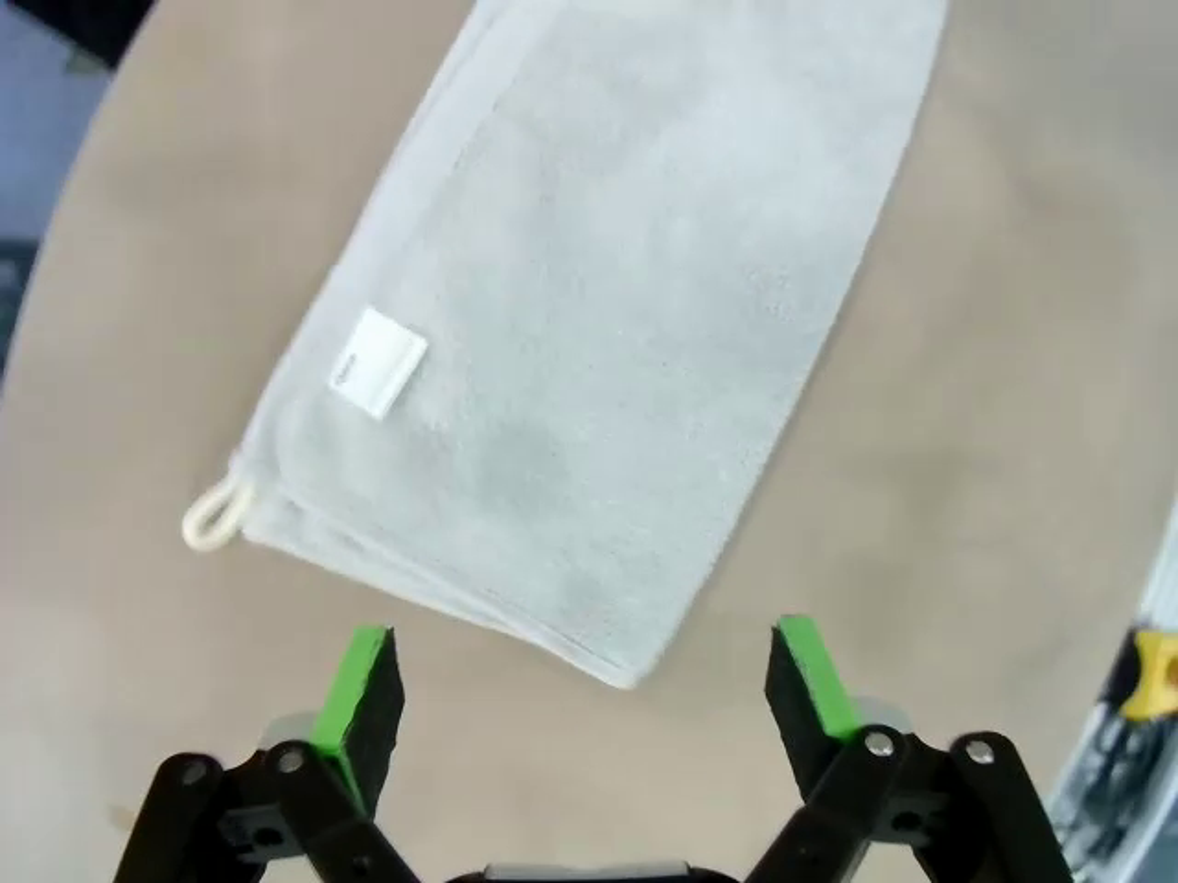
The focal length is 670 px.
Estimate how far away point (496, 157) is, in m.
0.219
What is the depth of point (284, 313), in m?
0.216
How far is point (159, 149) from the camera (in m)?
0.199
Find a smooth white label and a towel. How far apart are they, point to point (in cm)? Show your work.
Smooth white label: pixel (381, 354), depth ~ 22.2 cm
Towel: pixel (525, 405), depth ~ 23.2 cm
Offset across the image ~ 5.2 cm
Depth offset = 23.2 - 22.2 = 1.0 cm
Total distance = sqrt(offset across the image**2 + depth offset**2) = sqrt(5.2**2 + 1.0**2) = 5.3 cm
